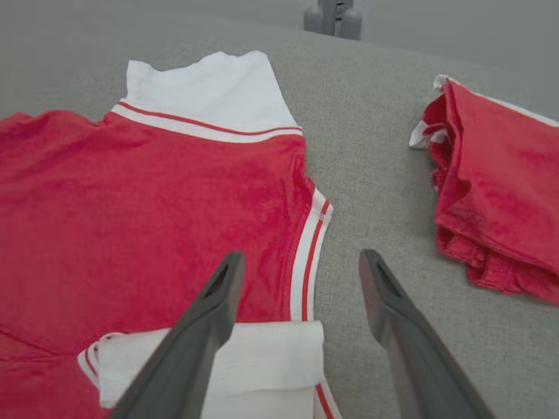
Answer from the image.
Q: Give me the range from the camera to the folded red garment @ (531, 197). Answer in centimetres. Digits only.
A: 16.5
Q: I'm checking: the point at (93, 372) further than 8 cm from the camera? (Y/N)
A: Y
Q: Judge whether the point at (18, 133) lies more than 40 cm away from the camera. (Y/N)
A: N
Q: the depth at the point at (173, 259), in centimetres? Digits only.
A: 20.4
Q: In this image, is the point at (377, 94) over 61 cm away from the camera? (Y/N)
A: N
Q: For this image, determine the depth of the point at (556, 193). Answer in centimetres. Digits only.
A: 18.0
